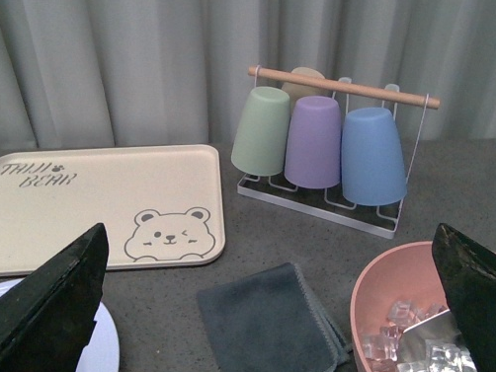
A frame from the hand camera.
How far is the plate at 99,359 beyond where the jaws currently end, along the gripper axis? about 5.3 in
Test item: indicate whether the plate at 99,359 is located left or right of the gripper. left
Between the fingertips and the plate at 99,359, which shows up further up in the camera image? the fingertips
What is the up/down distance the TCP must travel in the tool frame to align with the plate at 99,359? down: 11.1 in
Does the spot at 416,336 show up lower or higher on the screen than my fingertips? lower
